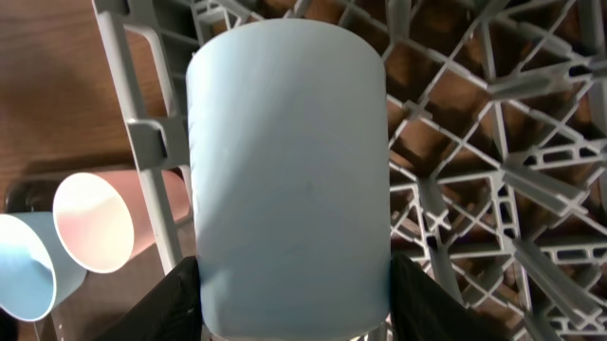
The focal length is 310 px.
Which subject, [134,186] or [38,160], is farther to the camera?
[38,160]

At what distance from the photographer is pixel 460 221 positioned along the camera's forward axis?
216mm

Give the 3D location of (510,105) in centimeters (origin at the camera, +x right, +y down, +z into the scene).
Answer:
(13.6, -4.1, 19.8)

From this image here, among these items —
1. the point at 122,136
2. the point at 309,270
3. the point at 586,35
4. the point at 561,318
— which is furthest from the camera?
the point at 122,136

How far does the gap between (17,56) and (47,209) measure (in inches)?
6.89

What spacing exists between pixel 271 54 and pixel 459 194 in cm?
19.6

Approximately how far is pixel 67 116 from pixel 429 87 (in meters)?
0.36

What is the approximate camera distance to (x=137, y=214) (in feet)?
0.71

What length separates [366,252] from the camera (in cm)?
8.0

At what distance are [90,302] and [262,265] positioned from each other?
399mm

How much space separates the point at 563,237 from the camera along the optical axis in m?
0.20

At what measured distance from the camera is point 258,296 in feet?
0.24

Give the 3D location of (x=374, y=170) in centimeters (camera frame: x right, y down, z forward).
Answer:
(2.0, 0.1, 8.5)

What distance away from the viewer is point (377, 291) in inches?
3.24

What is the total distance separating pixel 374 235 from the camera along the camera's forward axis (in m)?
0.08

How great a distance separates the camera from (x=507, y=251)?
205mm

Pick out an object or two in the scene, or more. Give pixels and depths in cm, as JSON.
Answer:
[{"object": "light-blue cup", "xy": [289, 179], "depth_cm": 7.5}]

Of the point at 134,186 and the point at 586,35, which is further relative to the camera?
the point at 134,186
